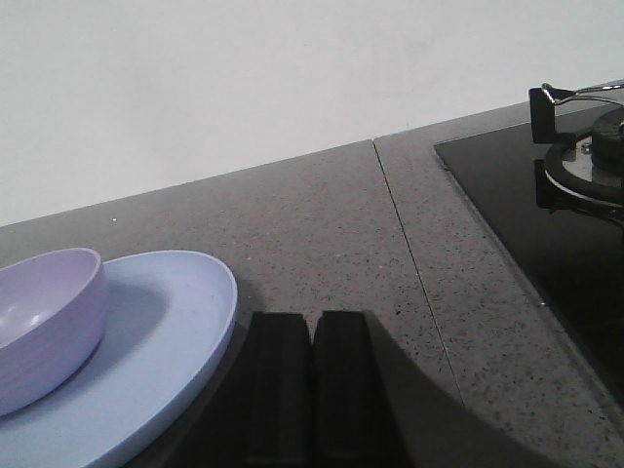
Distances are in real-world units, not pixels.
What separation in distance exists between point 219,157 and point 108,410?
1.414 ft

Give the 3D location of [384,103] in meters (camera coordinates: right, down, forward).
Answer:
(0.090, -0.146, 0.619)

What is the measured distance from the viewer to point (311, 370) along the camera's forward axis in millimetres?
92

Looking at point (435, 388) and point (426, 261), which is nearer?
point (435, 388)

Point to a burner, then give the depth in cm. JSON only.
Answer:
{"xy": [585, 157], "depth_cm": 38.3}

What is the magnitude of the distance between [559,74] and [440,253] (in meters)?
0.38

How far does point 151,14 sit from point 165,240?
0.932ft

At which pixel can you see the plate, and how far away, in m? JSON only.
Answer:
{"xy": [167, 341], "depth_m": 0.315}

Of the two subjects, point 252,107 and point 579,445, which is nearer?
point 579,445

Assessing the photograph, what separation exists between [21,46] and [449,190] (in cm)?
54.7

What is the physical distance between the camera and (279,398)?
8.4 cm

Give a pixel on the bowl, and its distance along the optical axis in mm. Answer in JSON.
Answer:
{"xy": [44, 323], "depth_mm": 255}

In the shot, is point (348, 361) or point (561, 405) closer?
point (348, 361)

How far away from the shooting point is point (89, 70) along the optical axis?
615 mm

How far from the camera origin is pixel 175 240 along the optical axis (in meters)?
0.49

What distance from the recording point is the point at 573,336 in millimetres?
239

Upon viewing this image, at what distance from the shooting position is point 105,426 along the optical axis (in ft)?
0.85

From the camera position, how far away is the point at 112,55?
60.6 cm

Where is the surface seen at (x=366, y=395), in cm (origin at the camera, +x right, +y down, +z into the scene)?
(0.9, 3.2, 8.8)

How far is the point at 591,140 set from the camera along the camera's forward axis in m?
0.37
